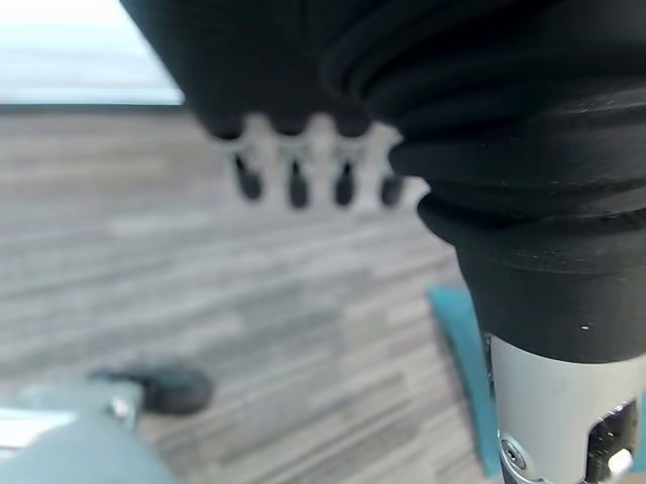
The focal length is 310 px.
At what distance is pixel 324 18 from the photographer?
0.240 ft

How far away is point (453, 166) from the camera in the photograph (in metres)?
0.076

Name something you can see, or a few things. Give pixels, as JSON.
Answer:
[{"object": "teal cushion", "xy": [460, 353]}]

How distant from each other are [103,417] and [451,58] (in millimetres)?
248

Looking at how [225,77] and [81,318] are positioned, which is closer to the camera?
[225,77]

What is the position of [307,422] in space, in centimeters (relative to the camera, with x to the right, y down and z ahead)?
(-4.3, 30.9, 60.1)

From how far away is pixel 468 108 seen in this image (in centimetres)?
6.9

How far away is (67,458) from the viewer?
0.148 metres

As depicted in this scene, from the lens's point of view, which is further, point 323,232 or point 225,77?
point 323,232

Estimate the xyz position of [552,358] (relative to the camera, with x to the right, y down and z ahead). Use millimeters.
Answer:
(65, 29, 93)

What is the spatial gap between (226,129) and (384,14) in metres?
0.141

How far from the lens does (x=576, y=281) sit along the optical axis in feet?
0.263

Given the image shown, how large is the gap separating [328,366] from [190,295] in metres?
0.303

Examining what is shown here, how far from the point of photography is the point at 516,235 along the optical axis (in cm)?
7.6

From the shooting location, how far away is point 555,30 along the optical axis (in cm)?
5.6

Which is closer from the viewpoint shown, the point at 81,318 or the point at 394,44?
the point at 394,44

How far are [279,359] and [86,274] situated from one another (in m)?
0.368

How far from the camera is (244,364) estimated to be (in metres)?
0.587
